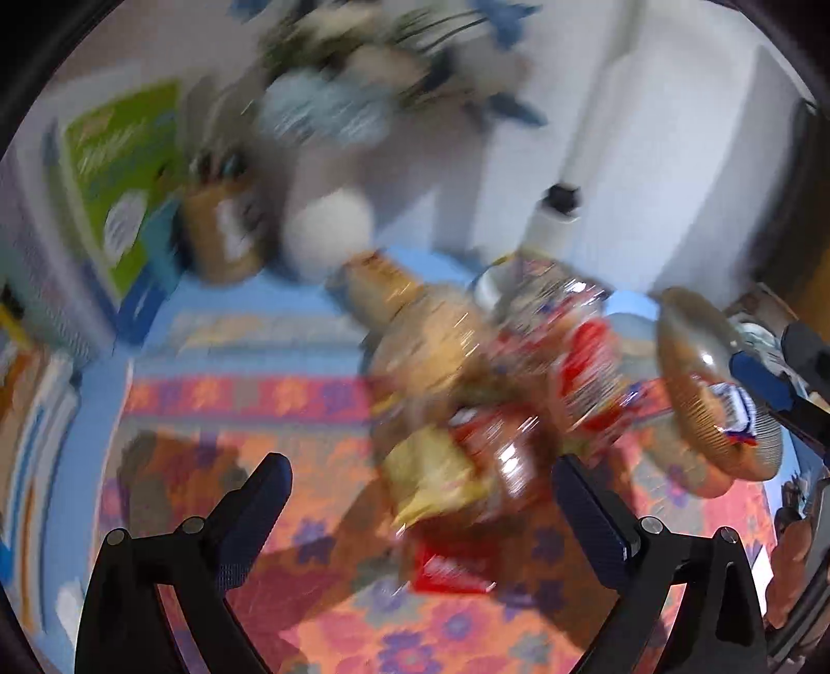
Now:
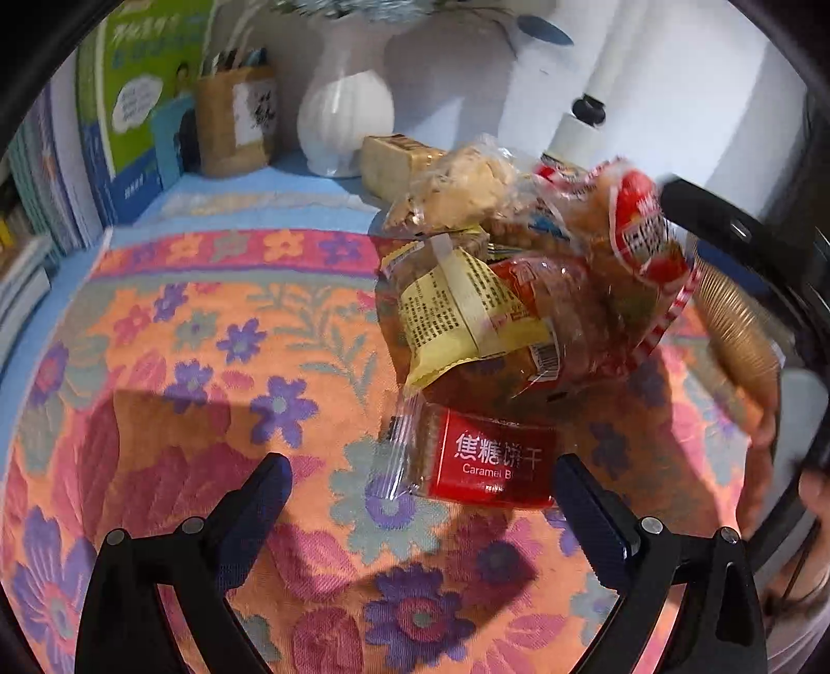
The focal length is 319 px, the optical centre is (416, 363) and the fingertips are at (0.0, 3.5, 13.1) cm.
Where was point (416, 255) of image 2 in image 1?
[397, 419]
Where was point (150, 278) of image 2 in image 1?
[183, 423]
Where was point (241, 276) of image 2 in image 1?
[260, 429]
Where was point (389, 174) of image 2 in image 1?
[370, 310]
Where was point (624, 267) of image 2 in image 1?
[567, 418]
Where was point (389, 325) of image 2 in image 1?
[382, 471]
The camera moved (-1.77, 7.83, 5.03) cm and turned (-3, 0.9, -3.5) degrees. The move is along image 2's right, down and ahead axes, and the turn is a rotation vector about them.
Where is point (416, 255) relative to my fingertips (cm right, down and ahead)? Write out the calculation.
In image 1: (397, 419)
Lens distortion: small
With the camera's turn undone = (397, 419) rotated by (3, -0.9, 3.5) degrees = (389, 401)
Parallax in y = 401 - 255 = 146 px
Pixels from centre = 401 - 363 = 38 px
Depth = (focal length * move down - pixels from centre * move ahead) / parallax = (319 * 7.83 - 38 * 5.03) / 146 = (2497.77 - 191.14) / 146 = 2306.63 / 146 = 15.8 cm
Right of the camera: about 0.0 cm
Down from the camera: about -5.6 cm
Offset = (right, down, depth) - fingertips = (0.0, -5.6, 15.8) - (0.0, 3.5, 13.1) = (0.0, -9.1, 2.7) cm
Would closing now pinch that exact spot? no
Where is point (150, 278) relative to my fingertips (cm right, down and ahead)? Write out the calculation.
In image 1: (183, 423)
Lens distortion: too large to triangulate
Depth by eye: about 14.3 cm
Right of the camera: about -16.7 cm
Down from the camera: about -5.4 cm
Offset = (right, down, depth) - fingertips = (-16.7, -5.4, 14.3) - (0.0, 3.5, 13.1) = (-16.7, -8.9, 1.2) cm
Would closing now pinch that exact spot? no
